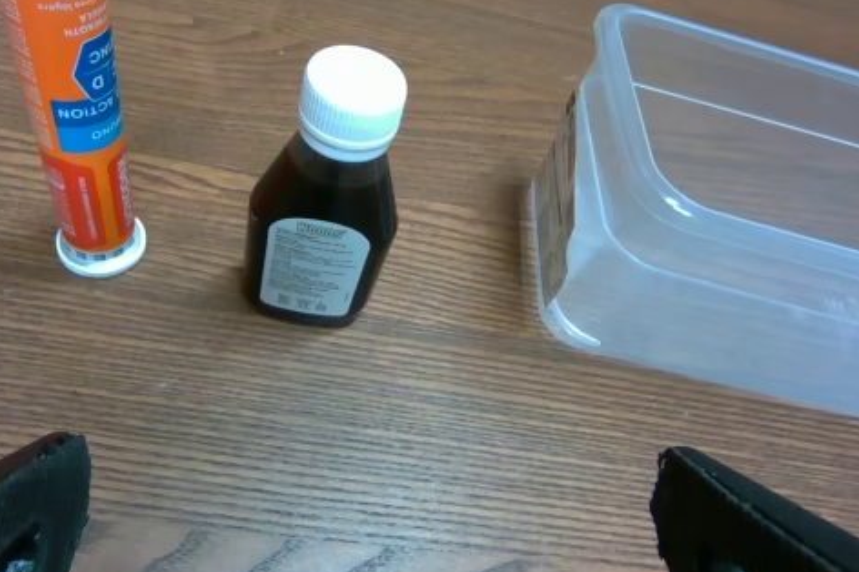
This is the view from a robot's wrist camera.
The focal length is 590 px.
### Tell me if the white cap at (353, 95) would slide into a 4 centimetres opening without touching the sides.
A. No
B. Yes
B

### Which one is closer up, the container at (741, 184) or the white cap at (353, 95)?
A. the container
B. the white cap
B

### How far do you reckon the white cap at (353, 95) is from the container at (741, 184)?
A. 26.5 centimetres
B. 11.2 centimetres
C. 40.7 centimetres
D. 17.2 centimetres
A

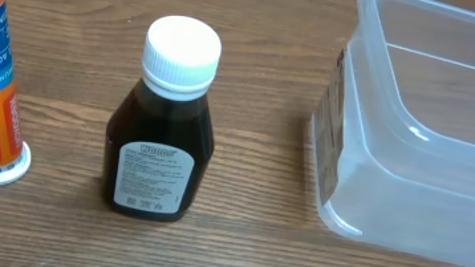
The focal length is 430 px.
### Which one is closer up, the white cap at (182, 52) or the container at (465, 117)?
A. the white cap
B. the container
A

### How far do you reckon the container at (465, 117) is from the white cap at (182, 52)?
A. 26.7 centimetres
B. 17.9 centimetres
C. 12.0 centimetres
A

